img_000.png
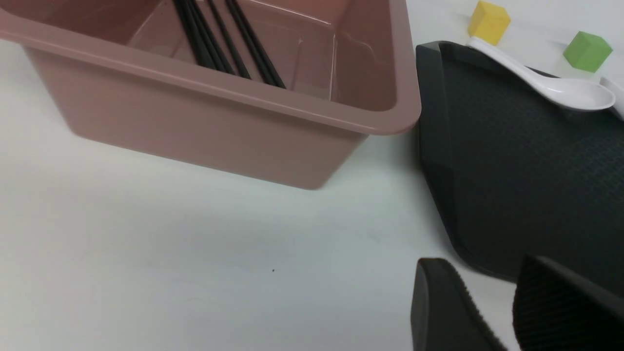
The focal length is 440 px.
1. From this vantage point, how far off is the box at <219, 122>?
About 235 millimeters.
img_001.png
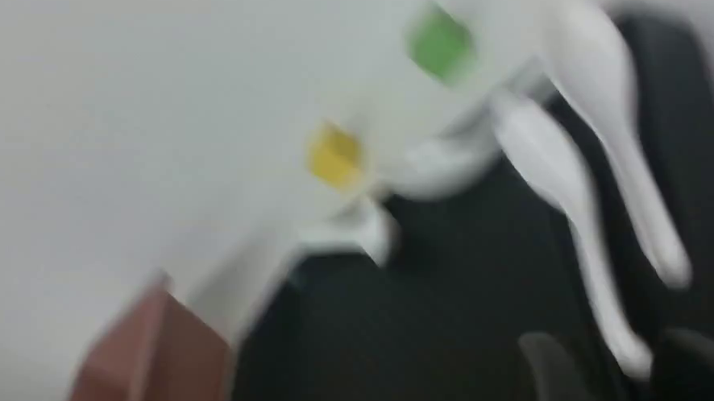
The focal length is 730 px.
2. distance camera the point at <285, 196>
About 783 millimeters.
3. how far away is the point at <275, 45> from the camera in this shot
About 661 millimeters.
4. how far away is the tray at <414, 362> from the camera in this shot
About 463 millimeters.
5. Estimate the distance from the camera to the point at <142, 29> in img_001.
About 647 millimeters.
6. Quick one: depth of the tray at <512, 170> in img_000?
About 362 millimeters.
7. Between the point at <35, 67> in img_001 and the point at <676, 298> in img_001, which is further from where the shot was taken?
The point at <35, 67> in img_001.
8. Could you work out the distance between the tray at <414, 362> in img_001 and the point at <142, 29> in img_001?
About 389 millimeters.
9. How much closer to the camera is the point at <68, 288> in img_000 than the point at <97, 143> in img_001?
532 millimeters.
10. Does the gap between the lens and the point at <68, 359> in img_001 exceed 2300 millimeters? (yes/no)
No.
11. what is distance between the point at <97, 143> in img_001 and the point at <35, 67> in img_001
About 99 millimeters.
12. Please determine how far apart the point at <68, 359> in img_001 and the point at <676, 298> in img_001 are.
About 899 millimeters.
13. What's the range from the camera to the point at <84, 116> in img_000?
About 249 millimeters.
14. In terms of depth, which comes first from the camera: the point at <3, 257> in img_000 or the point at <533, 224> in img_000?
The point at <3, 257> in img_000.
